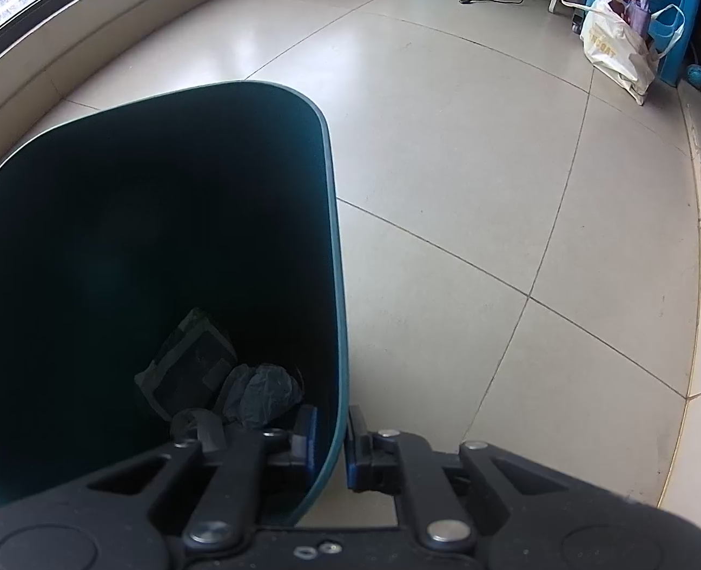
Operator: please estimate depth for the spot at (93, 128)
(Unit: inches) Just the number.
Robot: 6.9
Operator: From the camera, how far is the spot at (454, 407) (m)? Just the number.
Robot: 0.381
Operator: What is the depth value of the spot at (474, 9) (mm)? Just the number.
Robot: 855
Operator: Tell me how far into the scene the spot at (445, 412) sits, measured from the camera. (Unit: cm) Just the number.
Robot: 37.9
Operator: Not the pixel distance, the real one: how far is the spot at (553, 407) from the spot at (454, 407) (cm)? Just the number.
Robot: 11.2
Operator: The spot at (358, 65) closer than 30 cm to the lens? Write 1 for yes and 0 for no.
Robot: 0
